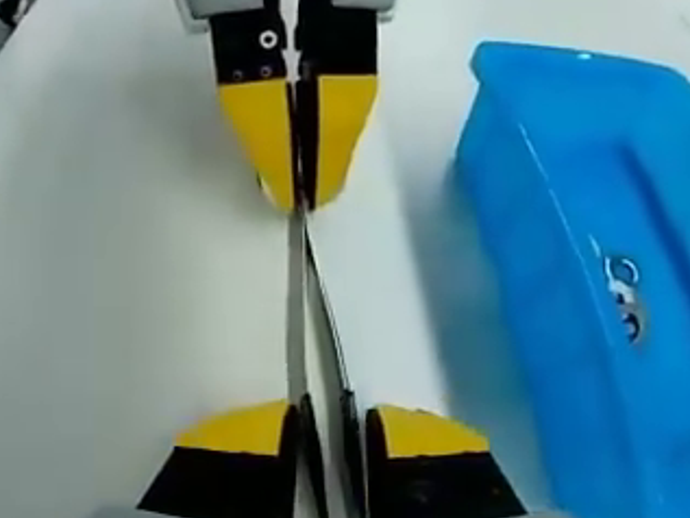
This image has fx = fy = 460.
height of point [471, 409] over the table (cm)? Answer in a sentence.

It's 0.0 centimeters up.

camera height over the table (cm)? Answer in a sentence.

The camera is at 13.7 centimeters.

